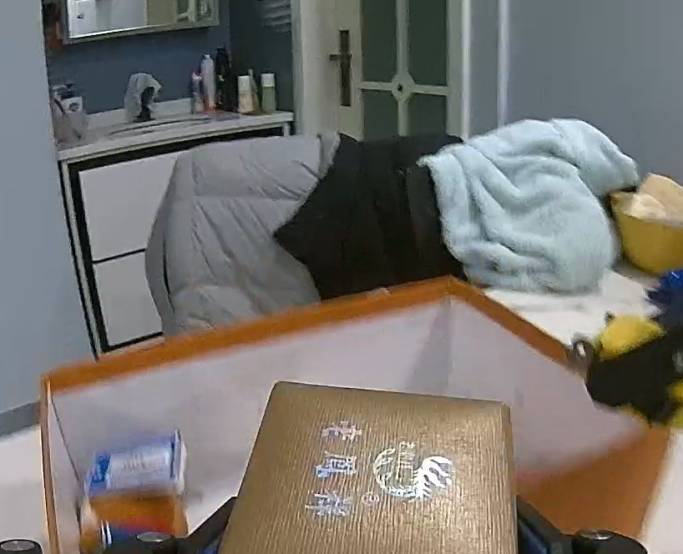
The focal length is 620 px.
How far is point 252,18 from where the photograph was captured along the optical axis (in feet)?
7.065

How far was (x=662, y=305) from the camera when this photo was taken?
66.8 centimetres

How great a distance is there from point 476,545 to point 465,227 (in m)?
0.689

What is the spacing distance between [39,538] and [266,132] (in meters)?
1.773

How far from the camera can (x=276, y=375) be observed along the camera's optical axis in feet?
1.341

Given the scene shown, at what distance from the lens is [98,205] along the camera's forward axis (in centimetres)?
175.7

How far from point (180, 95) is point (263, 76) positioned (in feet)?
1.342

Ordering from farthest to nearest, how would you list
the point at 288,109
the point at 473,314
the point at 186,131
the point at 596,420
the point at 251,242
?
the point at 288,109, the point at 186,131, the point at 251,242, the point at 473,314, the point at 596,420

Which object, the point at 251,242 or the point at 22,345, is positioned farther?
the point at 22,345

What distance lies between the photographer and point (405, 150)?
907 mm

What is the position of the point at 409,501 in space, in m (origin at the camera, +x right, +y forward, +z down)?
(0.013, 0.113, 0.043)

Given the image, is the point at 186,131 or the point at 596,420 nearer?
the point at 596,420

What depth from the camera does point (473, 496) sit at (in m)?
0.113

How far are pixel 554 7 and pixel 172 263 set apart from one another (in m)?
0.848

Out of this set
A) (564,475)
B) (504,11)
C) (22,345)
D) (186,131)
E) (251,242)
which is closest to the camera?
(564,475)

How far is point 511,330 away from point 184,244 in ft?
2.172

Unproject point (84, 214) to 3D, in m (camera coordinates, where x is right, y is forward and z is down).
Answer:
(-0.761, 1.743, -0.203)

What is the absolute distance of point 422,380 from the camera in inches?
18.26

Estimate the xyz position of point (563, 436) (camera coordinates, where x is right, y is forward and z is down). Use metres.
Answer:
(0.137, 0.359, 0.097)

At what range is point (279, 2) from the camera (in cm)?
197.2

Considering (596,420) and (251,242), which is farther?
(251,242)

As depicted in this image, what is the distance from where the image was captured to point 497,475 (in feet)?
0.385

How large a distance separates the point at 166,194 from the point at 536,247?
1.959 feet
